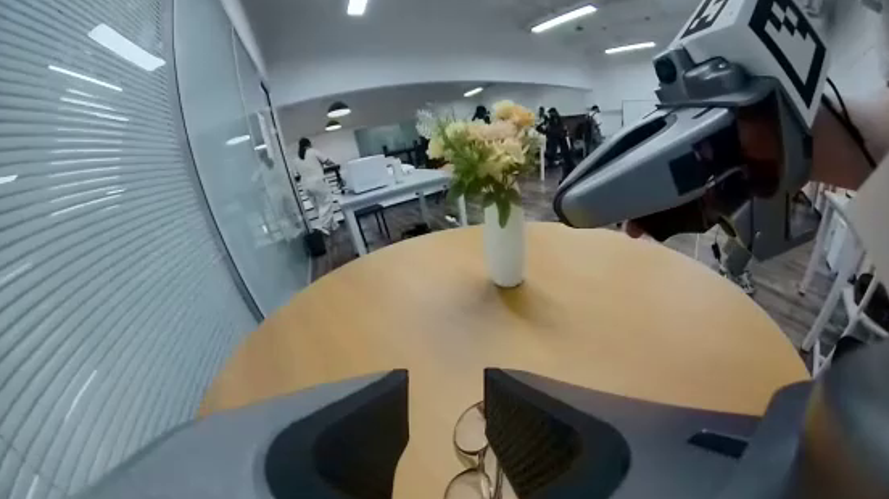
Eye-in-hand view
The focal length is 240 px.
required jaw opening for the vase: 77 millimetres.
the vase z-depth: 427 millimetres.
